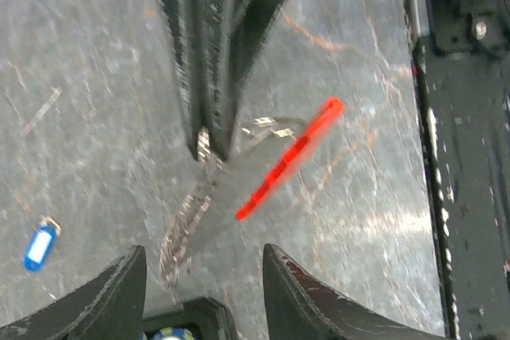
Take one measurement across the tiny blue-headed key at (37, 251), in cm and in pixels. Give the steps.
Actual size ≈ 5.5 cm
Edge pixels: (28, 270), (53, 220)
Size in the image = √((53 − 28)² + (270 − 220)²) = 56 px
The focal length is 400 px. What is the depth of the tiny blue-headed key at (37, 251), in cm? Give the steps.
Depth = focal length × actual size / size in the image = 400 × 5.5 / 56 = 39.3 cm
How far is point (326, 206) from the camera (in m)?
0.352
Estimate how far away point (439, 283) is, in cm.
31.6
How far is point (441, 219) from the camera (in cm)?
32.7
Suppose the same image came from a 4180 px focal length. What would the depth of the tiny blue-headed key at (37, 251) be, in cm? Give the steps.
Depth = focal length × actual size / size in the image = 4180 × 5.5 / 56 = 410.5 cm
